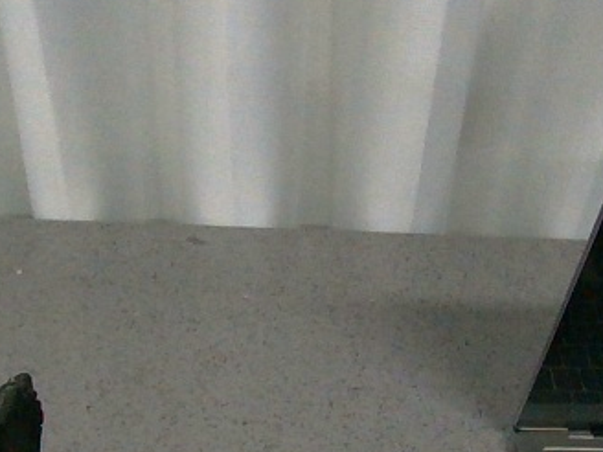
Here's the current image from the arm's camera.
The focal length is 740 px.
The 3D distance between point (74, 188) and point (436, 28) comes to 12.6 inches.
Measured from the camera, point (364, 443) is 17.0 inches away.
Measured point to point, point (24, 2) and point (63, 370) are 10.6 inches apart.
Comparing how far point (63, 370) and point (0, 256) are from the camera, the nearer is point (63, 370).
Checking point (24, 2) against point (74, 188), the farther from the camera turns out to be point (74, 188).
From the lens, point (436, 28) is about 21.5 inches away.
